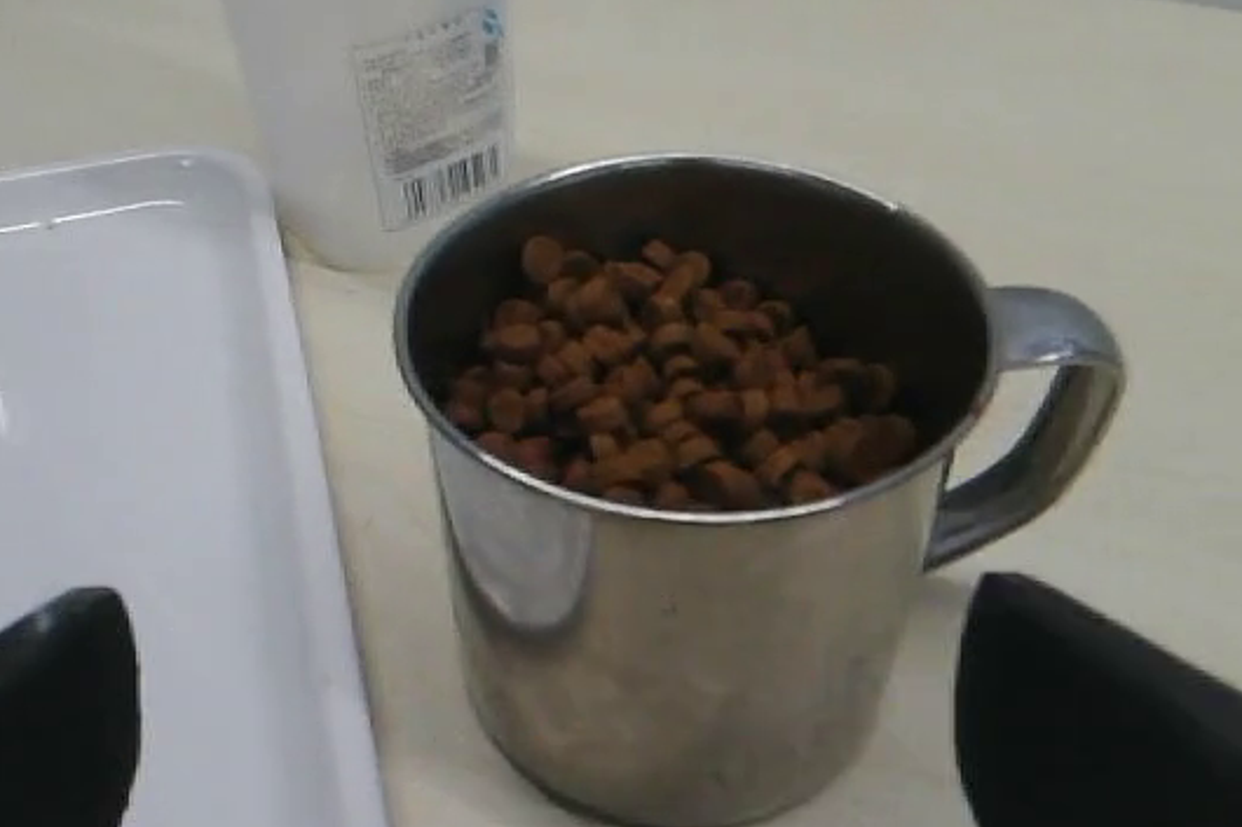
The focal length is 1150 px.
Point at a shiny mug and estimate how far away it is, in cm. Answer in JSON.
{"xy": [680, 668], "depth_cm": 15.6}
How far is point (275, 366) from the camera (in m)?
0.267
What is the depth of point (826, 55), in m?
0.401
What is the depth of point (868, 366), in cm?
18.5
